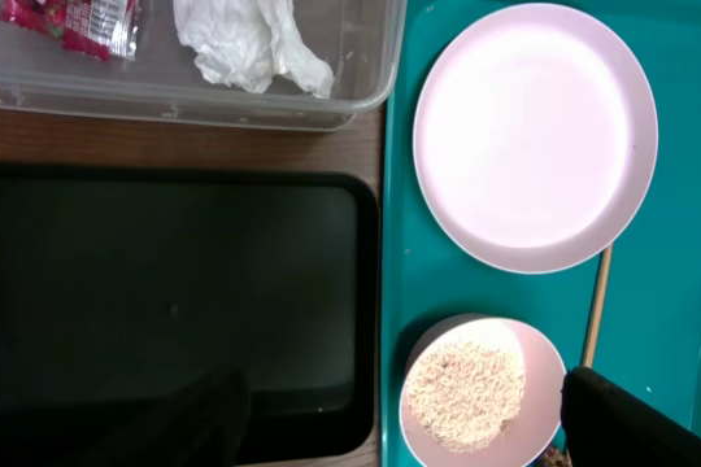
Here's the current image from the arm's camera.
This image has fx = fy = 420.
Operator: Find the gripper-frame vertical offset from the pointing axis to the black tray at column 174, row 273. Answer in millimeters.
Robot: 74 mm down
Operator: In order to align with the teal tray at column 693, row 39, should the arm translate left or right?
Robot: right
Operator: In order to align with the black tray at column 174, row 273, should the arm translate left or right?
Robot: left
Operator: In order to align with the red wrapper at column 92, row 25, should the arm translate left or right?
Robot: left
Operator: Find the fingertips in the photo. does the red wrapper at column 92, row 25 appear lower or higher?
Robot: higher
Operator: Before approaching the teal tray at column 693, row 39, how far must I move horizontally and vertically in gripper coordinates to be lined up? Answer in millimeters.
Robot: 229 mm right, 66 mm up
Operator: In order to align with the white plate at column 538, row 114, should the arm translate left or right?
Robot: right
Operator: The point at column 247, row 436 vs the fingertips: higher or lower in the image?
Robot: lower
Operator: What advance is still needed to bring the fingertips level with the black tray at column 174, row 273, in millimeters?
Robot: 169 mm
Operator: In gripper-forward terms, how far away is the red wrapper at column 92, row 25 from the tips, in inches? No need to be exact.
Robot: 8 in
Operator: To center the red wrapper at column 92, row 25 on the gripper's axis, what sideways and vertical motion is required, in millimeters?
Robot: 178 mm left, 75 mm up
